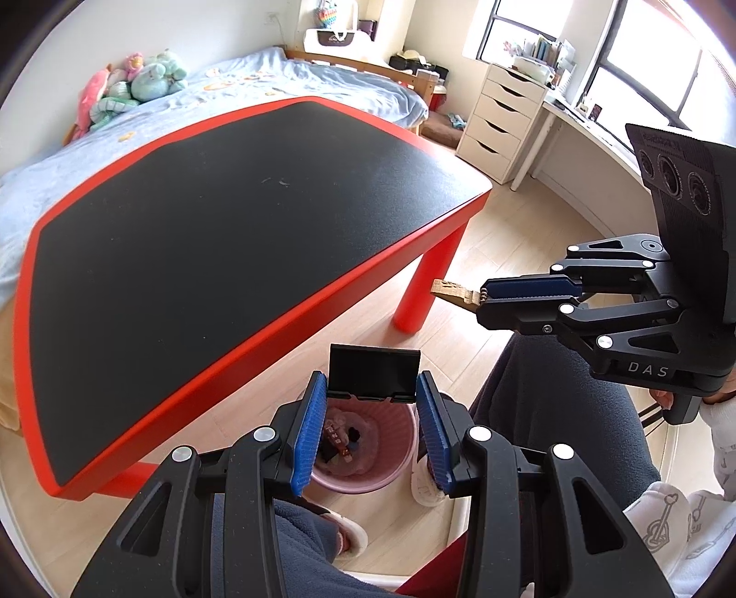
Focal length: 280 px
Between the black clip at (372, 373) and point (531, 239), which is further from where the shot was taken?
Of the pair point (531, 239) and the black clip at (372, 373), the one farther out is point (531, 239).
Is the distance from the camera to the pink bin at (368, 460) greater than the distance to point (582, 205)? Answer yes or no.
no
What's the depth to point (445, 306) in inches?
In this image, the depth of point (445, 306) is roughly 33.7 in.
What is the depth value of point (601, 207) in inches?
The camera is separated from point (601, 207) by 55.4 in.
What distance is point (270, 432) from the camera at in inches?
The estimated depth of point (270, 432) from the camera is 3.1 in.
